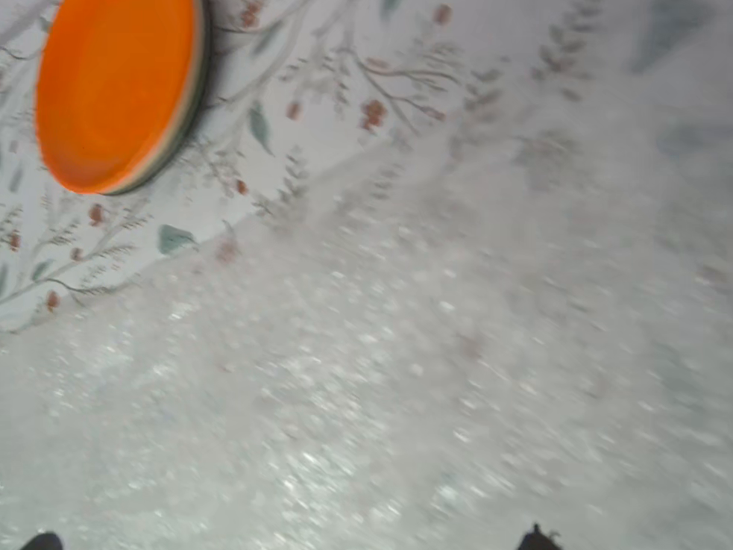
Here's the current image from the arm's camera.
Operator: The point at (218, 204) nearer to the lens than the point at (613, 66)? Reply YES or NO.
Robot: NO
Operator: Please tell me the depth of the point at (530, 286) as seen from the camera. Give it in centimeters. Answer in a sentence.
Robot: The point at (530, 286) sits 21.6 cm from the camera.
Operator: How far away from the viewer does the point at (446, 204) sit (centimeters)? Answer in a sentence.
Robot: The depth of the point at (446, 204) is 23.3 cm.
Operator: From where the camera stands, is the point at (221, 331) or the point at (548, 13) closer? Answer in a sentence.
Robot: Looking at the point at (221, 331) and the point at (548, 13), what sits nearer the lens is the point at (548, 13).
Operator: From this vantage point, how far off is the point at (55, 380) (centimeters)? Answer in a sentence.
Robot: Along the camera's viewing axis, the point at (55, 380) is 33.6 cm out.
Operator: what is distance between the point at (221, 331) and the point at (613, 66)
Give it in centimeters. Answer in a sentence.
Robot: The point at (221, 331) and the point at (613, 66) sit about 21.8 cm from each other.
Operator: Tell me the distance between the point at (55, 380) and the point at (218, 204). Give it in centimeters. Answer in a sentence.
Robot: Between the point at (55, 380) and the point at (218, 204), the distance is 18.6 cm.
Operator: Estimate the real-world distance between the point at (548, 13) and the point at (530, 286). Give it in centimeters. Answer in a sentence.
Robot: The point at (530, 286) lies at a distance from the point at (548, 13) of about 10.7 cm.
